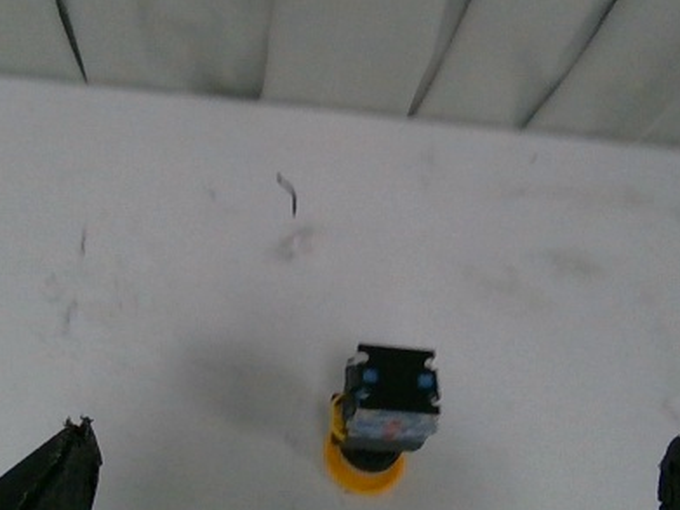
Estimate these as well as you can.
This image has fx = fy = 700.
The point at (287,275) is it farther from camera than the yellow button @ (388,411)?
Yes.

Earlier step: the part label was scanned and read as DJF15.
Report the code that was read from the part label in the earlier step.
The part label was read as DJF15.

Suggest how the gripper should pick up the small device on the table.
Grip its dark body gently from both sides.

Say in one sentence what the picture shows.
The picture shows a small black and yellow device on a marked white surface, between the dark tips of a gripper.

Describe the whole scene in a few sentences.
A small device with a black top, two blue spots and a round yellow base sits on a white, scuffed surface. Pale hanging material with folds or gaps runs along the back. Dark gripper tips show at the lower left and right edges.

